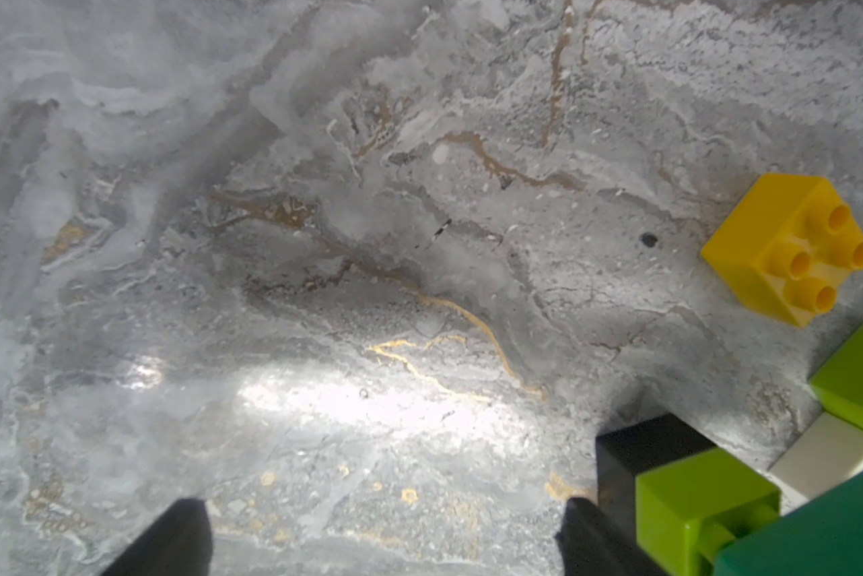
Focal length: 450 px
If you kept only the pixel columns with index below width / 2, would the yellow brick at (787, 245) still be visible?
no
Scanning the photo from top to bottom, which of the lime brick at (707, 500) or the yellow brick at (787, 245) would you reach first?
the yellow brick
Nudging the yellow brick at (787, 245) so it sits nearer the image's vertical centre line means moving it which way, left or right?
left
